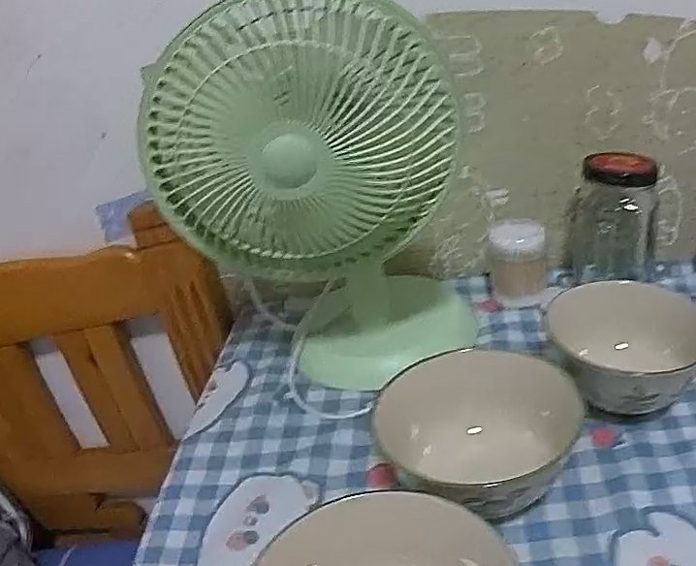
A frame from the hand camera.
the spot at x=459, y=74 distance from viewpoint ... 54.1 cm
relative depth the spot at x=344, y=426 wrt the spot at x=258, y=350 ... -12.8 cm
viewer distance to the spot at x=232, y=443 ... 45.3 cm
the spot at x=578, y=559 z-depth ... 29.6 cm
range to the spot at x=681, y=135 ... 53.2 cm
